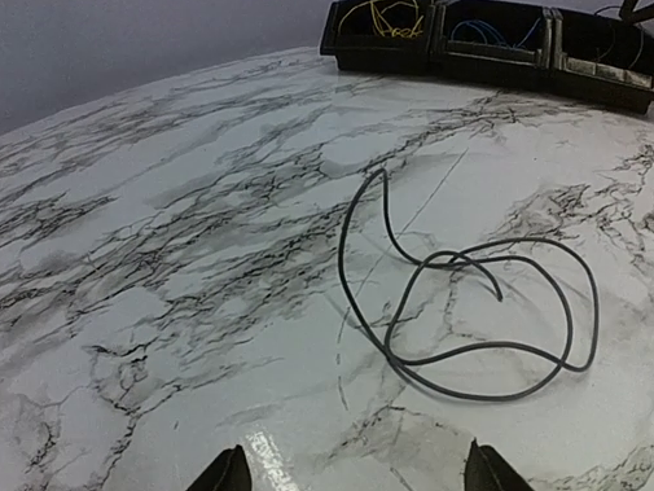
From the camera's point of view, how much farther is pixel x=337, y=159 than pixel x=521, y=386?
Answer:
Roughly 14.8 cm
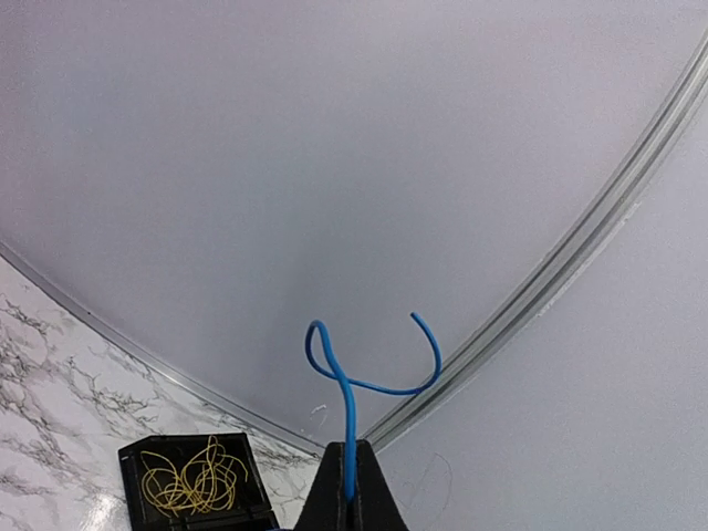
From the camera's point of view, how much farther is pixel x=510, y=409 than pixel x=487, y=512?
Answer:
Roughly 7.1 cm
